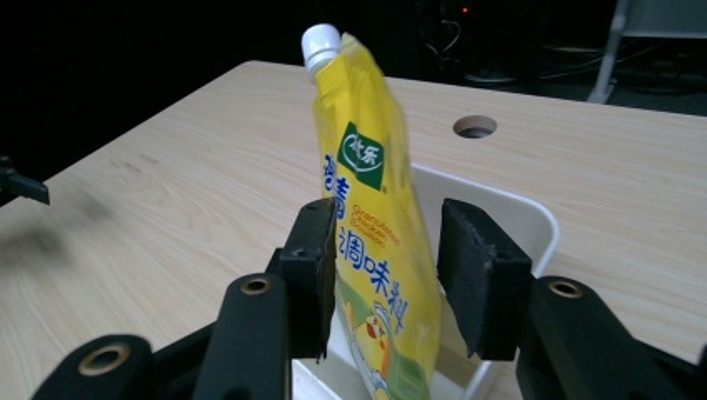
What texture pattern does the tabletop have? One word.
Woodgrain

point (254, 147) further from lens than the pouch at (376, 207)
True or false?
True.

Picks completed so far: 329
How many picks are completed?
So far, 329 picks are completed.

Please tell me the depth of point (27, 334) as seen from the camera. Give it in centimetres.
34.5 centimeters.

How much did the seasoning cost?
I can't tell its price from the photo.

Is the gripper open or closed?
The gripper is open, with its jaws apart on either side of the yellow pouch.

